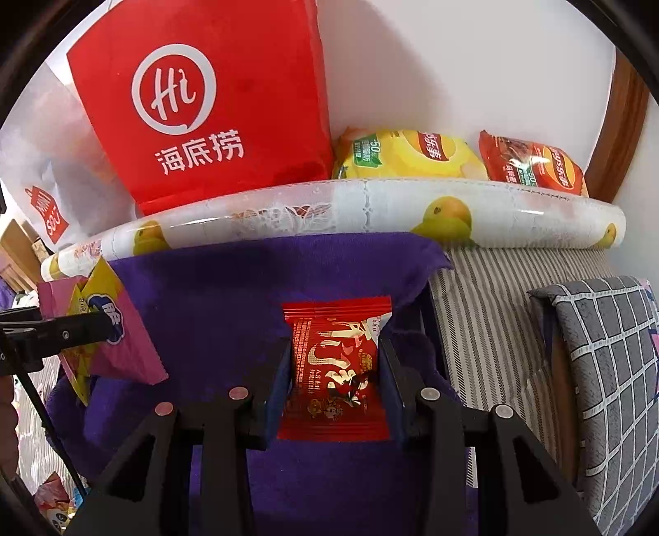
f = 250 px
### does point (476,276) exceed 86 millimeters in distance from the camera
Yes

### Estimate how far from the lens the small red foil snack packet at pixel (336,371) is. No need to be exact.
Approx. 99 millimeters

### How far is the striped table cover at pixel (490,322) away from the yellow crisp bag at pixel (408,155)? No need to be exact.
Approx. 168 millimeters

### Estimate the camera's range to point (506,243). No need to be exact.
Approx. 187 millimeters

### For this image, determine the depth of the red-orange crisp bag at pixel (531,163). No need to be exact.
Approx. 214 millimeters

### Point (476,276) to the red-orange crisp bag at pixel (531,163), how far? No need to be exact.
Approx. 185 millimeters

